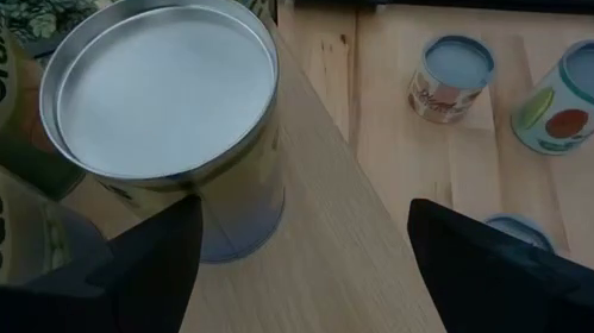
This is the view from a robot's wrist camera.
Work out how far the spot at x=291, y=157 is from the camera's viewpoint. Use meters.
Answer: roughly 0.206 m
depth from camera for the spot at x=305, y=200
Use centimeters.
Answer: roughly 19.6 cm
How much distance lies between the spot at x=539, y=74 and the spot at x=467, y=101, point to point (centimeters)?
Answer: roughly 12.5 cm
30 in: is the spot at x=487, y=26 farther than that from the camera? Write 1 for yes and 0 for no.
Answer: 0
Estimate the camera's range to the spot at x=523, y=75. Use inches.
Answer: roughly 16.3 in
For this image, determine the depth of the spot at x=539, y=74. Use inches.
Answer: roughly 16.3 in
